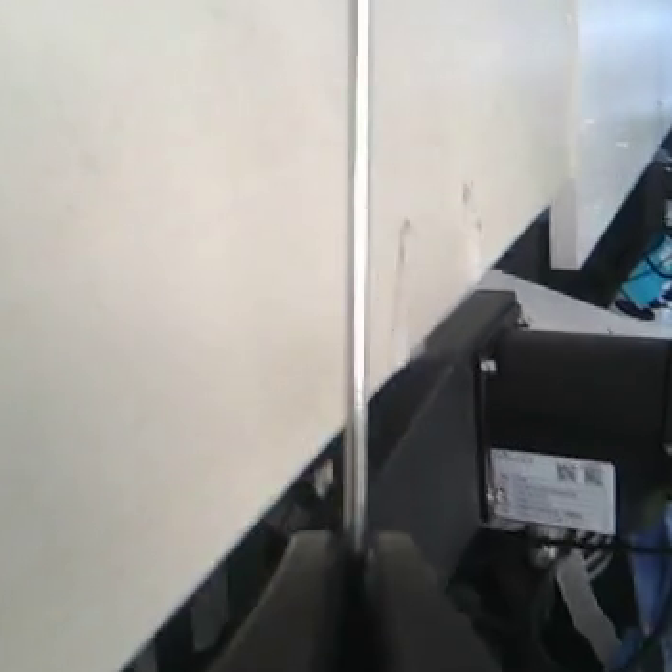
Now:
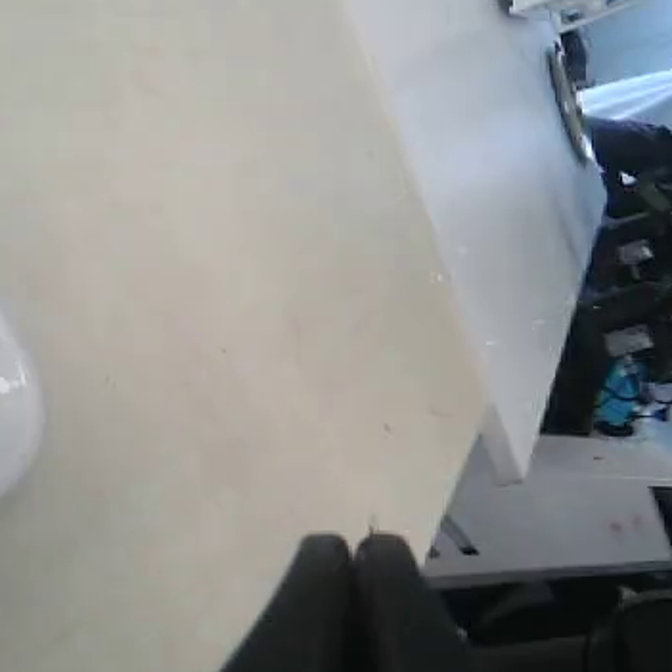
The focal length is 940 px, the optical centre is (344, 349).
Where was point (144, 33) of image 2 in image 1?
out of view
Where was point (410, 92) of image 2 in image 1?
out of view
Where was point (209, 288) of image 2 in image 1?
out of view
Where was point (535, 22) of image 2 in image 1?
out of view
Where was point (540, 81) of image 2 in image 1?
out of view
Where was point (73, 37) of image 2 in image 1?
out of view
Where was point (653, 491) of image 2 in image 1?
hidden
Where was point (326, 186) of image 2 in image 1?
out of view
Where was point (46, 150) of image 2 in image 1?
out of view
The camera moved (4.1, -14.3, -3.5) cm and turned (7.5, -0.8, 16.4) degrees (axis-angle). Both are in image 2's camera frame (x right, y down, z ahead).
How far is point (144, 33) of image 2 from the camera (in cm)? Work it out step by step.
In image 1: out of view, so can't triangulate
Depth by eye ≈ 48.6 cm
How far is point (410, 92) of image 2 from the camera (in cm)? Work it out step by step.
In image 1: out of view, so can't triangulate
Depth by eye ≈ 91.7 cm
